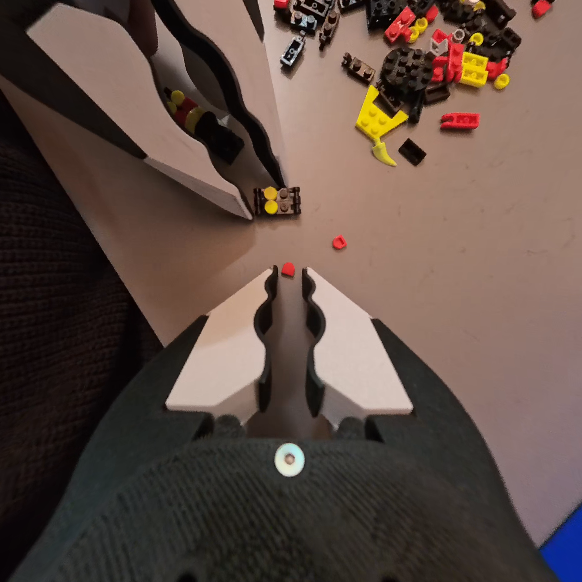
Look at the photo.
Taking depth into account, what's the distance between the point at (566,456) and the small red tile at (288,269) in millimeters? ~231 mm
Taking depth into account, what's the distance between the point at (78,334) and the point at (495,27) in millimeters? ~314 mm
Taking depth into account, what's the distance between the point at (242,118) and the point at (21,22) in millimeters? ~74 mm
